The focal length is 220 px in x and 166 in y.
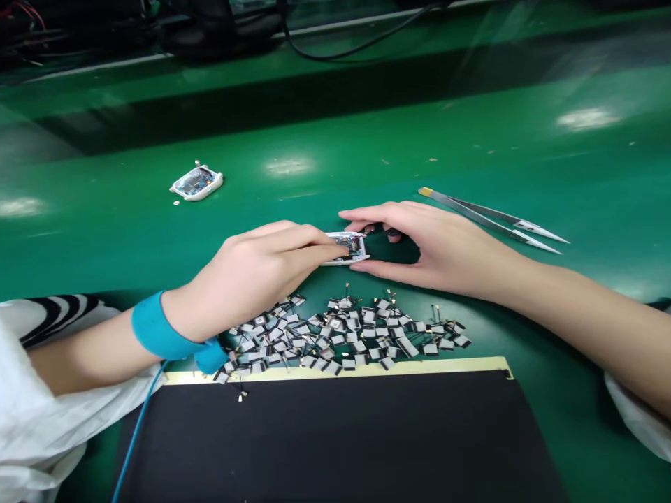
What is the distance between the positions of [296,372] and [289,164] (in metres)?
0.254

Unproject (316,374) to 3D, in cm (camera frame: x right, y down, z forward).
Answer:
(-1.3, 11.2, 14.6)

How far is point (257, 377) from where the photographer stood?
14.4cm

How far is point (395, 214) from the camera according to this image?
146mm

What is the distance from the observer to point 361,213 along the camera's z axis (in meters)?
0.159

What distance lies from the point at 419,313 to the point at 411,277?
0.043 metres

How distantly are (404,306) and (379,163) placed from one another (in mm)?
190

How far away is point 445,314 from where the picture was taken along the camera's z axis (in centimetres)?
17.1

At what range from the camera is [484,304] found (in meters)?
0.173

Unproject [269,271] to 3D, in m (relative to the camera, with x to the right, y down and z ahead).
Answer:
(-0.035, 0.014, 0.110)

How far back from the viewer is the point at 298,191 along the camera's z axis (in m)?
0.221

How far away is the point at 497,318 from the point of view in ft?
0.558

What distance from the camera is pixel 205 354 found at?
135mm

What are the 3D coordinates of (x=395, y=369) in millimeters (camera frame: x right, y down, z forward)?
(40, 107, 151)

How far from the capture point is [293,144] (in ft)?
0.824
